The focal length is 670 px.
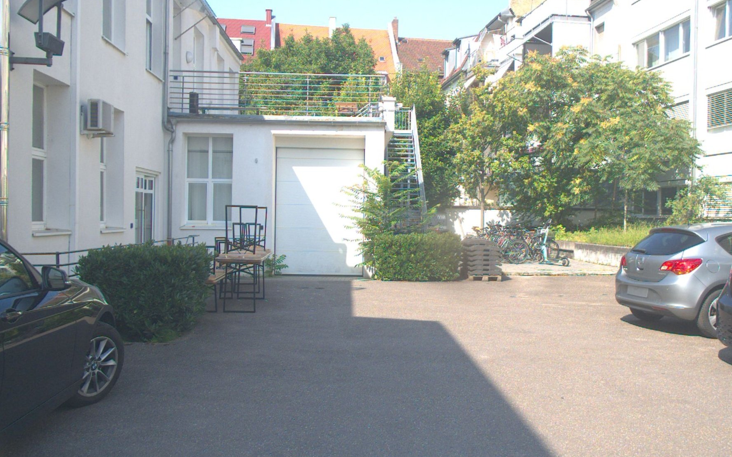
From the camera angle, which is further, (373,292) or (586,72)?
(586,72)

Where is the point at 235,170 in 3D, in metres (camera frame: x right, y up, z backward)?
(-3.46, 1.47, -17.67)

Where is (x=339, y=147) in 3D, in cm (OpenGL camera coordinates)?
(-73, 214, -1834)

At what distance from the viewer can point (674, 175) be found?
2588 centimetres

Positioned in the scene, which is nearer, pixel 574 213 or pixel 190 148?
pixel 190 148

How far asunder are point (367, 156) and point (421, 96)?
12.0m

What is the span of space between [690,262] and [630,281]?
93cm

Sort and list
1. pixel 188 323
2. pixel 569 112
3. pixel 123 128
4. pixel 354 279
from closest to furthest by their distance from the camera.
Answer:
pixel 188 323, pixel 123 128, pixel 354 279, pixel 569 112

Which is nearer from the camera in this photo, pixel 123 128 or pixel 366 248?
pixel 123 128

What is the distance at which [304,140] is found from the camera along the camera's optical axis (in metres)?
18.3

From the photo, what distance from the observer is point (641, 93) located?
24.8 m

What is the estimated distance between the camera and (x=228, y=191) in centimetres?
1838

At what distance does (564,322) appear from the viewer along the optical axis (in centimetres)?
974

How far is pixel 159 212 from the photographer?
17268mm

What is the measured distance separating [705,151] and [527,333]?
15.9 m

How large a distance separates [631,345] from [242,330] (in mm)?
4815

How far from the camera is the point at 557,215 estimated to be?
26341 millimetres

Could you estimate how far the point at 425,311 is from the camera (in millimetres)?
10579

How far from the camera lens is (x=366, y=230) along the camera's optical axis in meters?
17.4

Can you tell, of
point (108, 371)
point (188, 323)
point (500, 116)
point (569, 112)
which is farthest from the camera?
point (500, 116)

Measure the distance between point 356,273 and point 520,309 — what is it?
780 cm

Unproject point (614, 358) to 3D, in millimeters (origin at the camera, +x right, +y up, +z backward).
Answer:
(2746, -1367, -7314)

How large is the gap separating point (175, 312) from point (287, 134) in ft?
33.8
